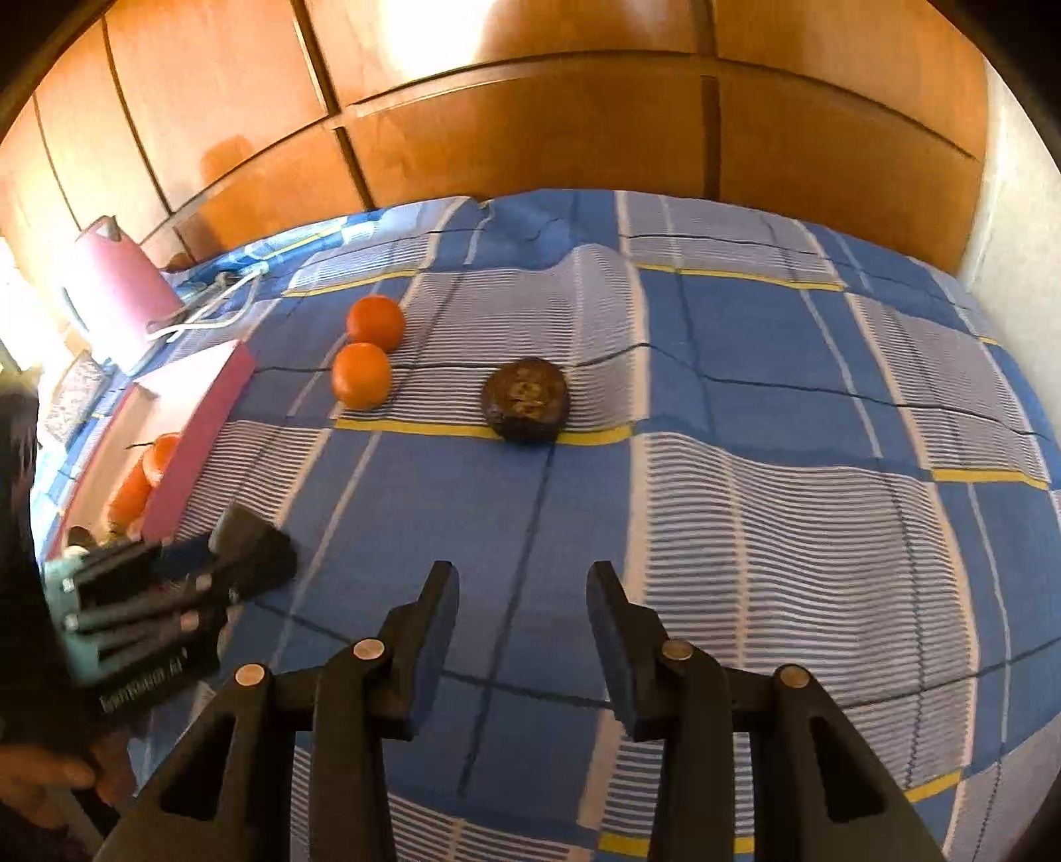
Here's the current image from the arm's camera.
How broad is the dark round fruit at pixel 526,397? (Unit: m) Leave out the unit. 0.04
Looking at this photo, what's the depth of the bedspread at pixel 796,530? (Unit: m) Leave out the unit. 0.13
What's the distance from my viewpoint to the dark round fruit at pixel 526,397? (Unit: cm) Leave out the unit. 17
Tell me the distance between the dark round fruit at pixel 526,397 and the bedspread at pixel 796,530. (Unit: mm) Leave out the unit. 127
